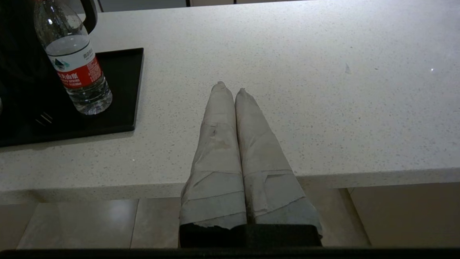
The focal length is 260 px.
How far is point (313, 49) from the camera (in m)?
0.57
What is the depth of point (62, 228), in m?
1.18
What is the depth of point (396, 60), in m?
0.53
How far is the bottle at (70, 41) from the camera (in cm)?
37.0
